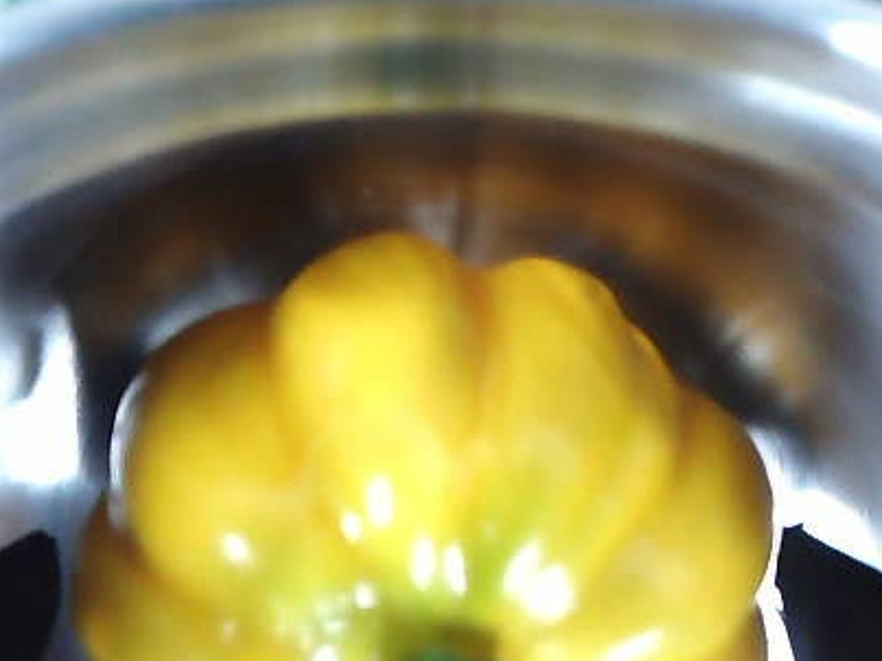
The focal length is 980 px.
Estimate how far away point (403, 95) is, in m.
0.15
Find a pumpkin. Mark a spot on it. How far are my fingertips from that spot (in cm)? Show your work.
Where the fingertips would meet: at (423, 562), depth ≈ 12.3 cm
Pumpkin: at (430, 648), depth ≈ 9.6 cm
Ahead = object depth - fingertip depth = 9.6 - 12.3 = -2.7 cm
Right of the fingertips ≈ 0.0 cm
Down from the fingertips ≈ 0.2 cm
Straight-line distance = √(ahead² + right² + down²) = √((-2.7)² + 0.0² + 0.2²) = 2.7 cm
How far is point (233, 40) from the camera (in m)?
0.15
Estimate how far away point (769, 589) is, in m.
0.11
